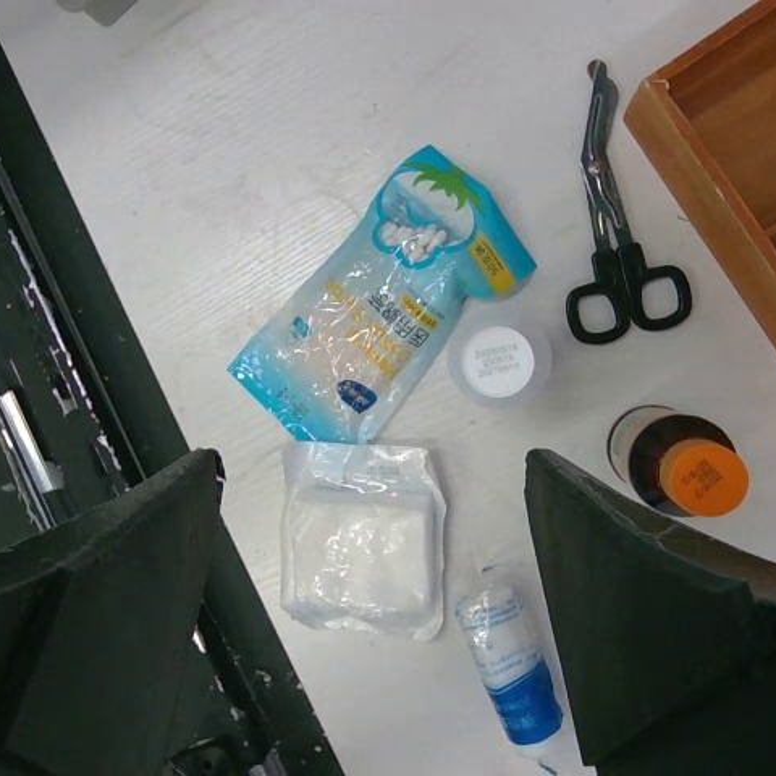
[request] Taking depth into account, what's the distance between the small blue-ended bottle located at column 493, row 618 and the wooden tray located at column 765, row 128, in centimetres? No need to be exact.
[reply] ~28 centimetres
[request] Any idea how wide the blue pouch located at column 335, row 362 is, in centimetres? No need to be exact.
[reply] ~8 centimetres
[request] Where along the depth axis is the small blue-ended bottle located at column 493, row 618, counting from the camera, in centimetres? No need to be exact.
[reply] ~32 centimetres
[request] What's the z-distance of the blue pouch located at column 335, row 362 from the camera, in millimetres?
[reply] ~358 millimetres
